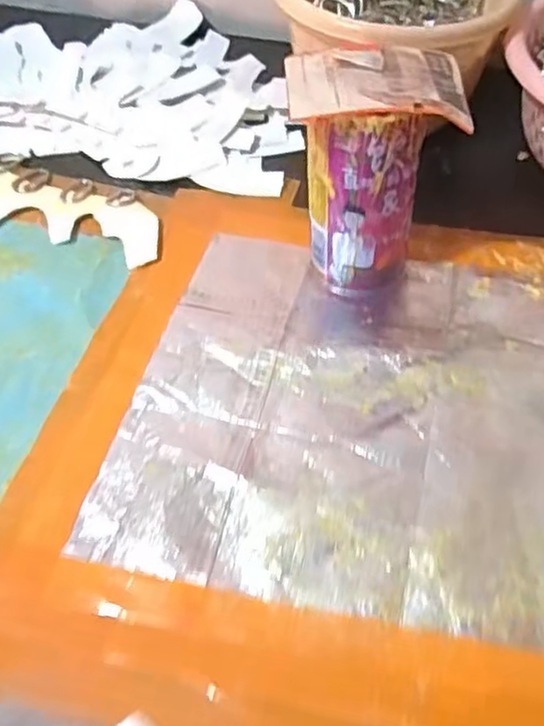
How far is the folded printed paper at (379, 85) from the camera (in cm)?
34.8
